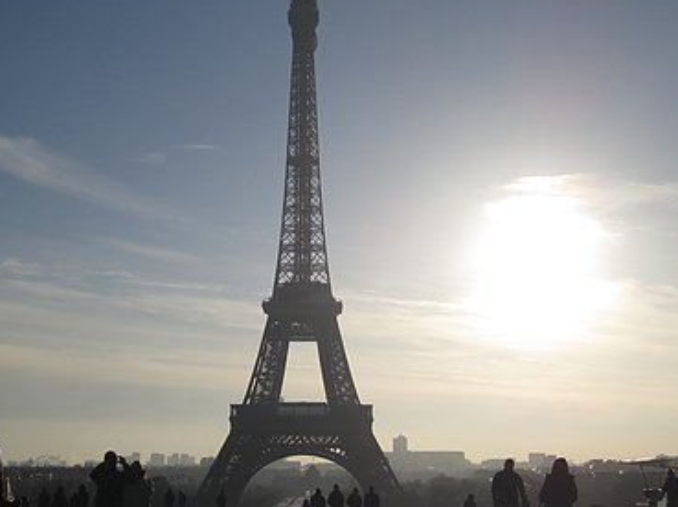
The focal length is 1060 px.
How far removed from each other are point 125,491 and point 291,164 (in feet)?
195

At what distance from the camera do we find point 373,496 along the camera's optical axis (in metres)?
36.5

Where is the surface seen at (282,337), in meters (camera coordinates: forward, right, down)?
(74.10, -3.99, 5.86)

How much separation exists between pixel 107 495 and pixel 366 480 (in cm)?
5638

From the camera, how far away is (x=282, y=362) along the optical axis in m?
74.3

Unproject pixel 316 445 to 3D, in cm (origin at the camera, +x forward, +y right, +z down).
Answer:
(7077, -148, 1283)

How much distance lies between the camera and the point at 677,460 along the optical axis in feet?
107

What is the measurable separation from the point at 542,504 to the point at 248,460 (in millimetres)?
56842

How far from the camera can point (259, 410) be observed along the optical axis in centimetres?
7030

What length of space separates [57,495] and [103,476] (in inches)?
922

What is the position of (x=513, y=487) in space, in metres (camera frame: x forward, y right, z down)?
(19.73, 3.21, 4.32)

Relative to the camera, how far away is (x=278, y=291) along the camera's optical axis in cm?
7297

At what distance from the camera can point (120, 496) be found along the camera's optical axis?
14712 millimetres

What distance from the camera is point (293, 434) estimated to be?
7095cm

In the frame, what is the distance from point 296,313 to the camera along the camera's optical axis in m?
72.6

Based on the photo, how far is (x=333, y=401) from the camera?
72396 millimetres
